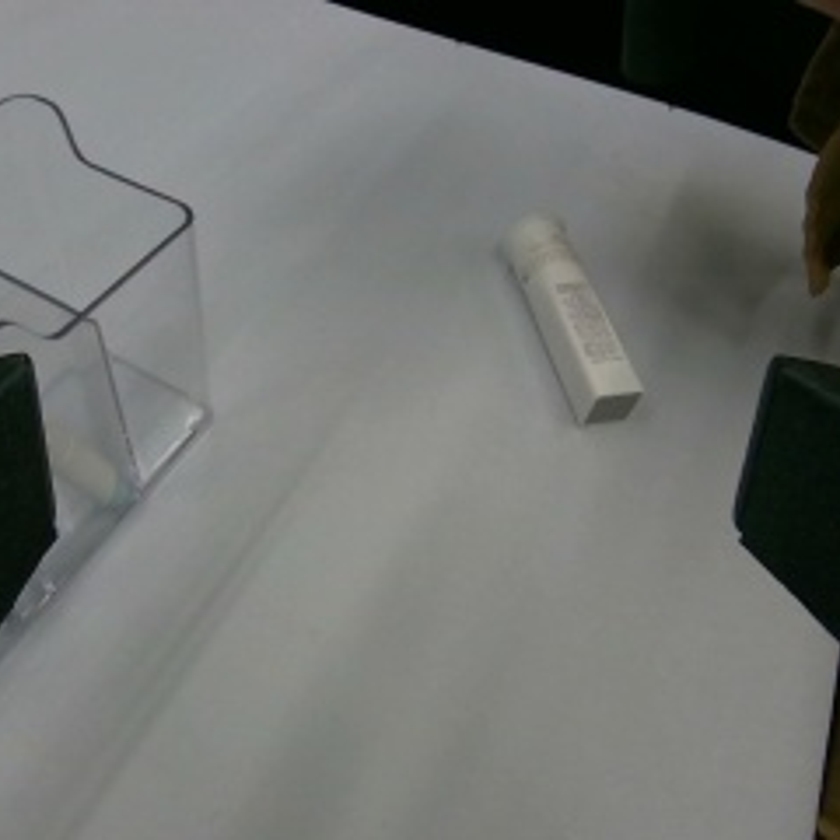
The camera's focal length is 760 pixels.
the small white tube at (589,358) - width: 2.2 cm
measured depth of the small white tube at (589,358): 26.7 cm
